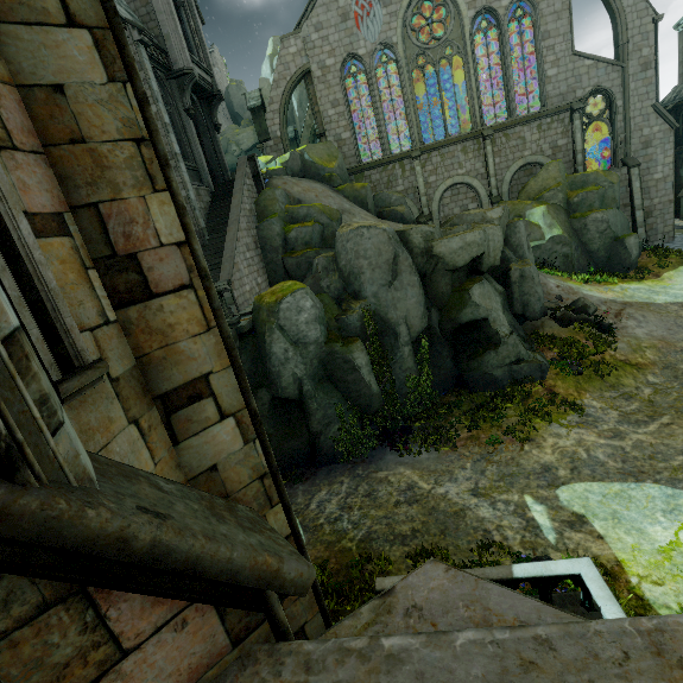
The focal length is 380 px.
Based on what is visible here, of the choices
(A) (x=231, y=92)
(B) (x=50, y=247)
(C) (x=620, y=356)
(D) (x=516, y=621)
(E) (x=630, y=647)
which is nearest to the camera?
(E) (x=630, y=647)

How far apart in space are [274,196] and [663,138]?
2645 centimetres

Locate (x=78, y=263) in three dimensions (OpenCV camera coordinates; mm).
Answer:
(-2165, -644, 3070)

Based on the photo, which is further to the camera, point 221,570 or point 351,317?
point 351,317

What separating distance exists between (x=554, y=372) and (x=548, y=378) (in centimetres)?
51

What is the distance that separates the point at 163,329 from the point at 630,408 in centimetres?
1629

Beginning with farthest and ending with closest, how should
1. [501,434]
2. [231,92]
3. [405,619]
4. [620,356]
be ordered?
[231,92], [620,356], [501,434], [405,619]

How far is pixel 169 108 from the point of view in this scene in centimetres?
1930

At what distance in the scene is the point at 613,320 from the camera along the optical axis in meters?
18.8

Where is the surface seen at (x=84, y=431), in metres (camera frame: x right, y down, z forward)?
(-1.92, 0.68, 2.79)

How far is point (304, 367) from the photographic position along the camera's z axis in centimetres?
1379

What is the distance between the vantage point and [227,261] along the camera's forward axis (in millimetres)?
15939

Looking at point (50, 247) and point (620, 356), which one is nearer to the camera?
point (50, 247)

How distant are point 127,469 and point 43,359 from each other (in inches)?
37.6

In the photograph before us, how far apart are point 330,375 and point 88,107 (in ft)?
39.1

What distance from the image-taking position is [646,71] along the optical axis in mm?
25065

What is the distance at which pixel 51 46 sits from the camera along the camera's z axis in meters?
2.94

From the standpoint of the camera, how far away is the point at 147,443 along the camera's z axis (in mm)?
3418

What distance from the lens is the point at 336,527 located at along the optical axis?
11.3m

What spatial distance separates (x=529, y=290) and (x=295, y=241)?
11.9 metres

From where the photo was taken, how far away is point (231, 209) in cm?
1821

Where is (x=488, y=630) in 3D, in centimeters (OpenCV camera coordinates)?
(79, 156, 208)
